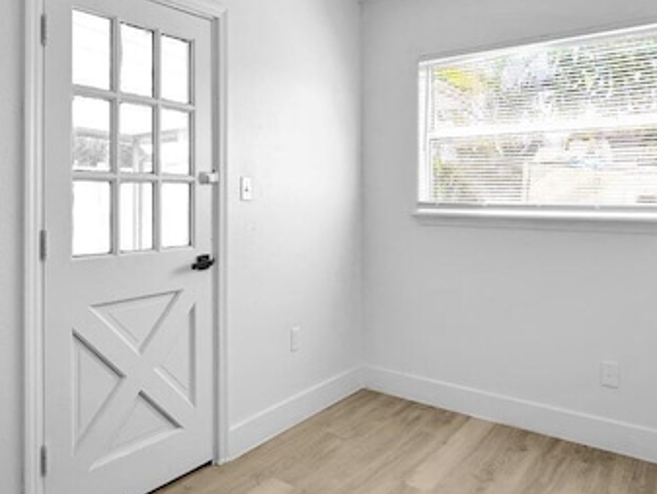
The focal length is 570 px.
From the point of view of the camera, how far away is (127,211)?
2.23 metres

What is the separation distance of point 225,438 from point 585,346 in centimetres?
183

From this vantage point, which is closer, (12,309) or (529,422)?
(12,309)

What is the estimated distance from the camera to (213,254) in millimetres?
2662

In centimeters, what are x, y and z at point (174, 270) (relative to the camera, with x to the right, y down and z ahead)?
(-68, 10, 246)

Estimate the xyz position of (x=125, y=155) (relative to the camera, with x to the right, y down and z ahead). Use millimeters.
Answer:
(-819, -369, 2193)

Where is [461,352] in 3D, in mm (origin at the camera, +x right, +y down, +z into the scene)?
(723, 576, 3439)

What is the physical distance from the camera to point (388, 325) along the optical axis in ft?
12.1

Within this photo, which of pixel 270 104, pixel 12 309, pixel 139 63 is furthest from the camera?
pixel 270 104

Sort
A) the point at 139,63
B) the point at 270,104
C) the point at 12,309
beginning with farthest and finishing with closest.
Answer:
1. the point at 270,104
2. the point at 139,63
3. the point at 12,309

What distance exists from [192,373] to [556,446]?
1.83m

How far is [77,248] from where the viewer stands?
2.06 metres

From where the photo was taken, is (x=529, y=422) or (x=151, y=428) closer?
(x=151, y=428)

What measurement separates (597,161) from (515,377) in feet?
3.95

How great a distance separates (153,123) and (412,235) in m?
1.80

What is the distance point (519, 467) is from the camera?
2.85 meters

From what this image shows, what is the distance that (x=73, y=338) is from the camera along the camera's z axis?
6.78ft

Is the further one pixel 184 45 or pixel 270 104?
pixel 270 104

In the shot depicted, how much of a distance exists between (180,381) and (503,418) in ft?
5.87

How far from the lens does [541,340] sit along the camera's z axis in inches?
126

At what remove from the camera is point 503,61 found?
3175 millimetres

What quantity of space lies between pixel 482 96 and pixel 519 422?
69.2 inches

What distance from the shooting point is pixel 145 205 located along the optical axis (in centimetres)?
231
